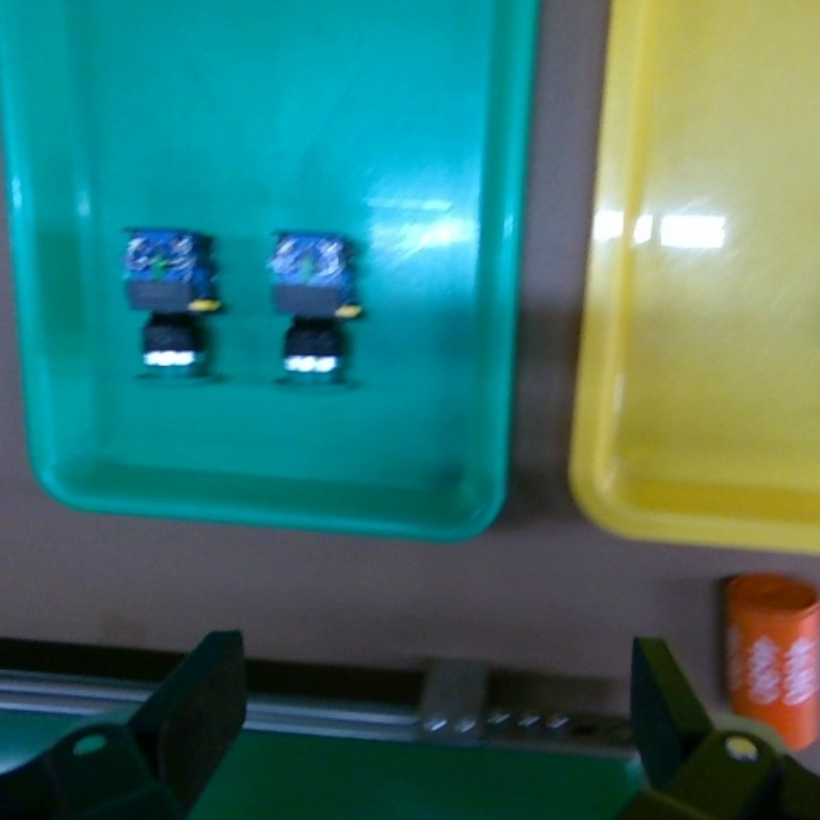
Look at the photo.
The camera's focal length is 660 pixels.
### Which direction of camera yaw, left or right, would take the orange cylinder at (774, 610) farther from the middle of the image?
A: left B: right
A

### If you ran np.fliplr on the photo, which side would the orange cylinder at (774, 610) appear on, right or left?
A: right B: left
B

